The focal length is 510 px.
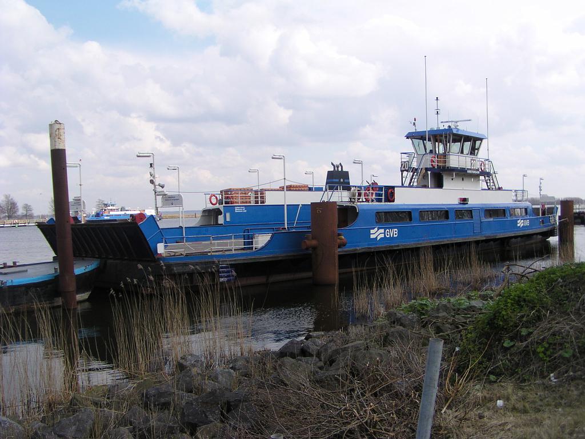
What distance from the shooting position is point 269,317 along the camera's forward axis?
44.5 ft

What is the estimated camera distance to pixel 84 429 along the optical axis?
18.4 ft

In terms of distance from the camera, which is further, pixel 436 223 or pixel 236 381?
pixel 436 223

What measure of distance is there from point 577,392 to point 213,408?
12.3 ft

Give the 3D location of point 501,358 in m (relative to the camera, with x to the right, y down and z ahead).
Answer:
(2.25, 1.50, 5.45)

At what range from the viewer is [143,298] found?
607 inches

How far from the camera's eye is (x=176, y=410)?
6.23 meters

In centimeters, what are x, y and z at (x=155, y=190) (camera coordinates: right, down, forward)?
(-484, -102, 1791)

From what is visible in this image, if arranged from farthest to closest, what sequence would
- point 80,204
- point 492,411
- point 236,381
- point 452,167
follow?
point 452,167, point 80,204, point 236,381, point 492,411

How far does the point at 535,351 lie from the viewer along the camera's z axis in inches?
206

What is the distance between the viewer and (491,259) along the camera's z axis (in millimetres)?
24172

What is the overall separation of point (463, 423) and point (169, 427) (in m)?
3.10

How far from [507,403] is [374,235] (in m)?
15.0

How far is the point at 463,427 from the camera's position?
14.2ft

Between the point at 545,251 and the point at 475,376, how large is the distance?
2636 cm

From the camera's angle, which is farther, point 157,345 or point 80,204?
point 80,204

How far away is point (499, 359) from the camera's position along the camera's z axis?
5.45 m

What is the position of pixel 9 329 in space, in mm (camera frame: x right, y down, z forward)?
(-7129, 2770, 12750)

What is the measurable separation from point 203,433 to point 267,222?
1498cm

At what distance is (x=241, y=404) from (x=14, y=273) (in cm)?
1278

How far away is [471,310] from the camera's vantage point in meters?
8.48

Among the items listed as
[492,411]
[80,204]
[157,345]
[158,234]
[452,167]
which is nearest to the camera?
[492,411]

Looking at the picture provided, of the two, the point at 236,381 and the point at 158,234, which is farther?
the point at 158,234
